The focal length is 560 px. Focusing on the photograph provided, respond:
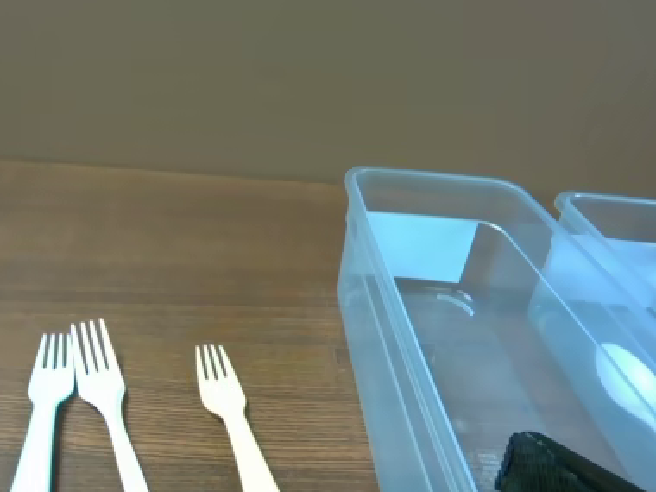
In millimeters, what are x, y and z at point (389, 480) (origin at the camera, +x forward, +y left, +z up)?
(288, -30, -119)

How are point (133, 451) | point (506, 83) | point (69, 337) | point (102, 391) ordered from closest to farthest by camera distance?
point (133, 451) → point (102, 391) → point (69, 337) → point (506, 83)

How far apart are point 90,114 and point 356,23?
0.284m

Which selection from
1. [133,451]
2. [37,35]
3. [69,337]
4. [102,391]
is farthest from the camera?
[37,35]

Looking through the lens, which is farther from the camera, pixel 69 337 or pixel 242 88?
pixel 242 88

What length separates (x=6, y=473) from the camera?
0.258 meters

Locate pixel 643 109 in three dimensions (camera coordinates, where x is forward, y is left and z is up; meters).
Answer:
(0.649, -0.329, 0.144)

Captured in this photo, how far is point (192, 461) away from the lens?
0.950ft

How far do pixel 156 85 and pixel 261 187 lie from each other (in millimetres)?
151

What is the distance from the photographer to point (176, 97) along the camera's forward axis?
56.6 cm

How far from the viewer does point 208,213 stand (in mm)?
533

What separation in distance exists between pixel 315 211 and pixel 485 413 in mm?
275

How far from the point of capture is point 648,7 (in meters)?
0.592

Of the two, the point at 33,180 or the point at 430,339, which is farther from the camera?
the point at 33,180

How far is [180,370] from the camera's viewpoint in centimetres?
34.6

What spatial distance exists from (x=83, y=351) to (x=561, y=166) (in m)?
0.553

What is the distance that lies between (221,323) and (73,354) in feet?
0.342

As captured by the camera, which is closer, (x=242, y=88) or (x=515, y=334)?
(x=515, y=334)

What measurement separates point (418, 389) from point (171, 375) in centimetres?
17.8

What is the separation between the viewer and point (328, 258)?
1.637 feet

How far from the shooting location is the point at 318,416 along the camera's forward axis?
0.335 m

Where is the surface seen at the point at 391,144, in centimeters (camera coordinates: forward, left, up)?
(62.8, -6.5, 11.0)

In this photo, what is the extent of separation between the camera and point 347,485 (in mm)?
297
